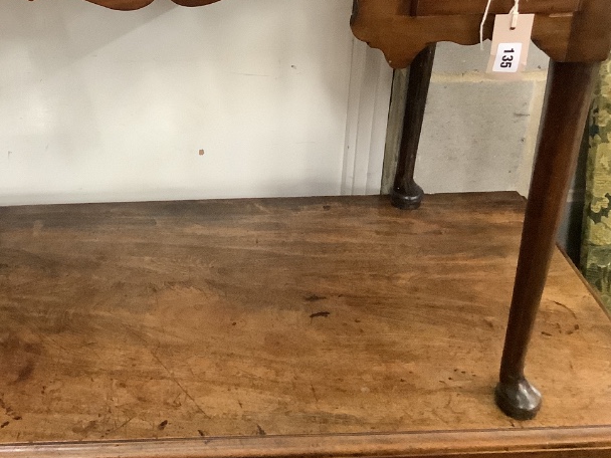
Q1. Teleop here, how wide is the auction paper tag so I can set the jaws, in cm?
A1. 3.5 centimetres.

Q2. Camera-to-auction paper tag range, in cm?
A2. 110.4 centimetres.

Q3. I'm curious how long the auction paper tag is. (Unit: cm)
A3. 6.0 centimetres.

